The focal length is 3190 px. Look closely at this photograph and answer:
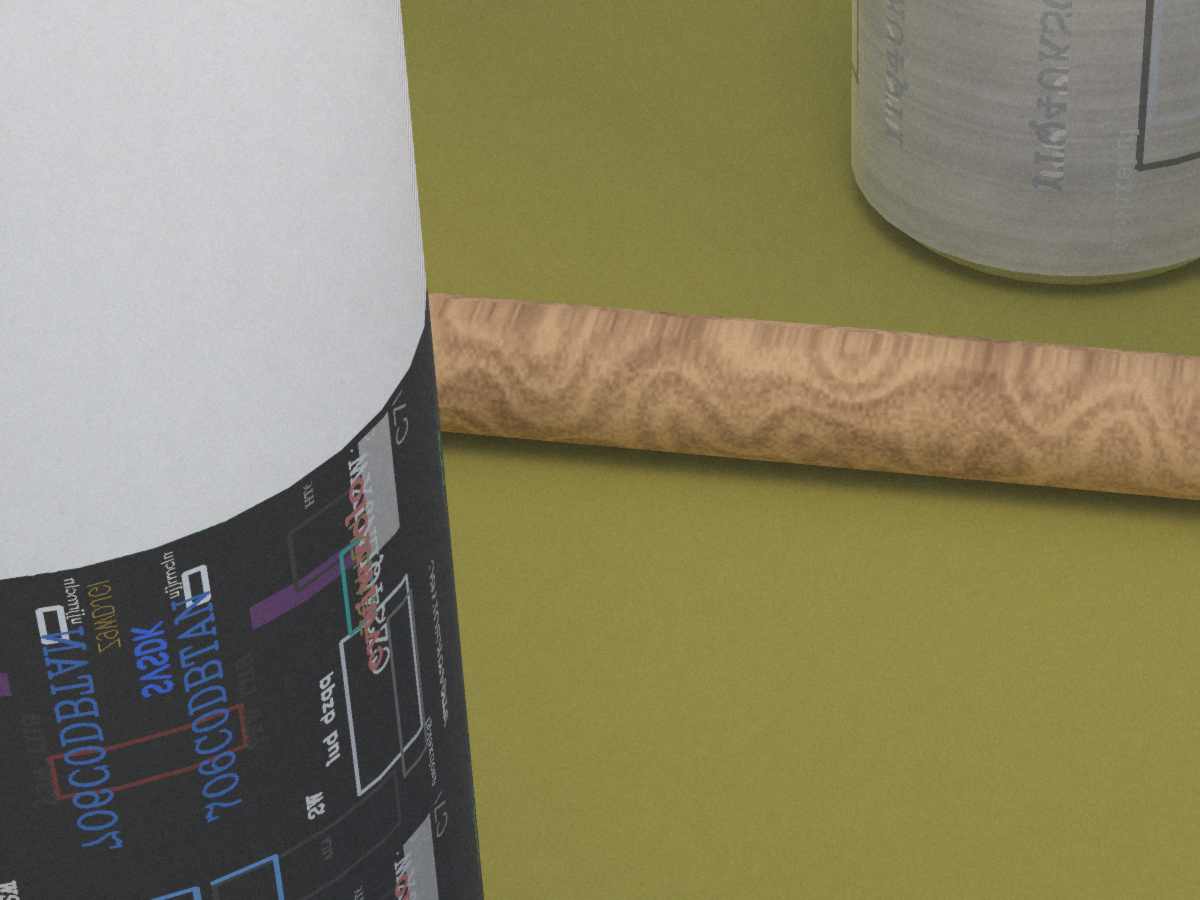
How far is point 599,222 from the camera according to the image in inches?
25.19

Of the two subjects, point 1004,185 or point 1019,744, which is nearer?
point 1019,744

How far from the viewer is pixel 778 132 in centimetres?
66.4

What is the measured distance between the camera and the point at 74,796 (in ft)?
1.071

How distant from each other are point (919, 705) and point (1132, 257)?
12.5 centimetres

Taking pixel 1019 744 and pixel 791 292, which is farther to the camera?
pixel 791 292

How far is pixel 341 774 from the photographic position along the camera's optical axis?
344mm

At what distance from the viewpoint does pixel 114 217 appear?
289 millimetres

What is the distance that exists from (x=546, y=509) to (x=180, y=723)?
24.4 cm

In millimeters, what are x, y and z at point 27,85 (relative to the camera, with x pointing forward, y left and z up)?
(278, 50, 32)

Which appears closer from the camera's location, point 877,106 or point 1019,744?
point 1019,744

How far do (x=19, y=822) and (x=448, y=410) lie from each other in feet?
0.819

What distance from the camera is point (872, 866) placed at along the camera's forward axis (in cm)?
49.1

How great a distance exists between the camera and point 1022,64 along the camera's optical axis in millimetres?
581

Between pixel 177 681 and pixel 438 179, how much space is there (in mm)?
343

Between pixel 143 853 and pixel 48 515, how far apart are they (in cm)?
4.6

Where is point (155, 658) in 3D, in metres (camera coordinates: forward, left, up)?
(0.319, 0.045, -0.021)

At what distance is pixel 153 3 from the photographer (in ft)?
0.919

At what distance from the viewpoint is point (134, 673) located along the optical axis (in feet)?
1.048

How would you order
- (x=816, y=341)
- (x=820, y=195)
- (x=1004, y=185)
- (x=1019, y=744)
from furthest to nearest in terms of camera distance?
1. (x=820, y=195)
2. (x=1004, y=185)
3. (x=816, y=341)
4. (x=1019, y=744)

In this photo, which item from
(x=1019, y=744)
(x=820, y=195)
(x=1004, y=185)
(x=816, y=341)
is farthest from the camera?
(x=820, y=195)

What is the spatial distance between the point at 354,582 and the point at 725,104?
356 millimetres

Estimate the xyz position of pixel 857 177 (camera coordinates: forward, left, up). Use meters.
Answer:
(0.635, -0.051, 0.054)
